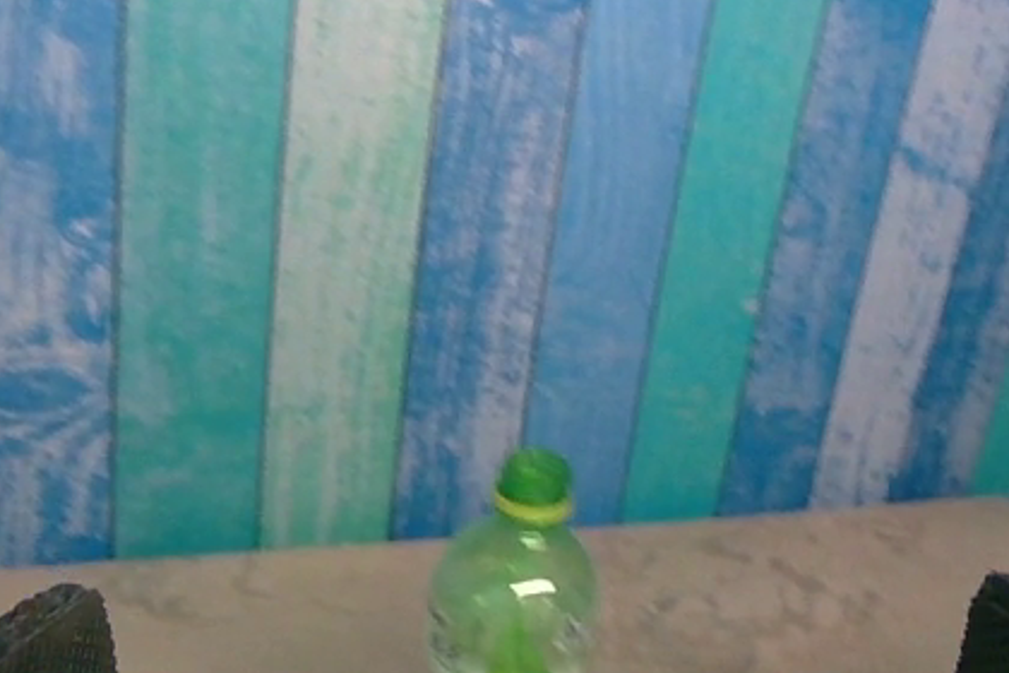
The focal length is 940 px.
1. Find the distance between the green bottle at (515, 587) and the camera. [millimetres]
341 millimetres.
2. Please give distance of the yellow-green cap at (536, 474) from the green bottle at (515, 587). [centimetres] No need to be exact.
4 centimetres.
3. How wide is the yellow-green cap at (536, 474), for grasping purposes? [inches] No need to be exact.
1 inch.
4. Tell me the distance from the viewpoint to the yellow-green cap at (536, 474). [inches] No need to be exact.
14 inches.
